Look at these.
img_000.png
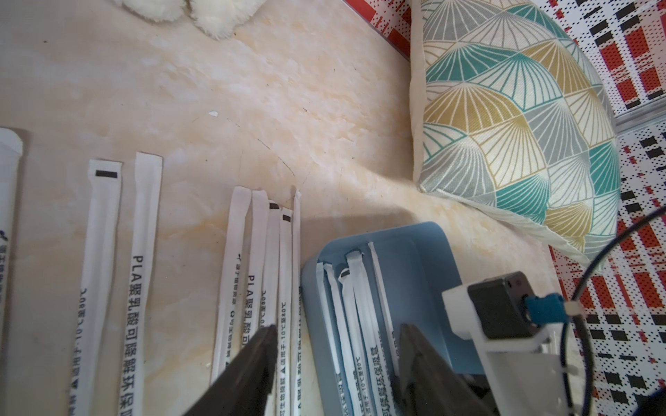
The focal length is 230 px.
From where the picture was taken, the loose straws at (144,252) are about 14.8 cm away.
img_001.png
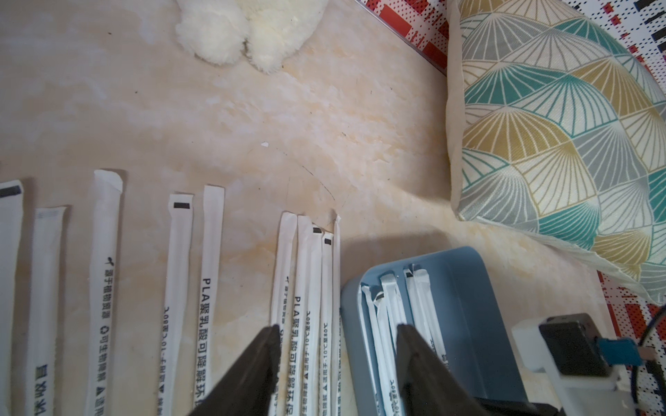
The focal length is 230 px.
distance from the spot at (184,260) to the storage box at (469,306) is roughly 30.3 cm
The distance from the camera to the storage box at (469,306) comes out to 28.4 cm.
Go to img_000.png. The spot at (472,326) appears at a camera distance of 14.9 cm.
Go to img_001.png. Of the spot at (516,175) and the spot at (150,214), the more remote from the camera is the spot at (516,175).
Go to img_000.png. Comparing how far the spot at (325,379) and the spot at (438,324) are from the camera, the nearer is the spot at (325,379).
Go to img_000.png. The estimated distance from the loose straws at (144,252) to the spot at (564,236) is 51.4 cm.
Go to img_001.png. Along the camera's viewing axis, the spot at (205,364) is 15.5 cm out.
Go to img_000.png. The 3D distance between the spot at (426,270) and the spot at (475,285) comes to 14.7 cm.
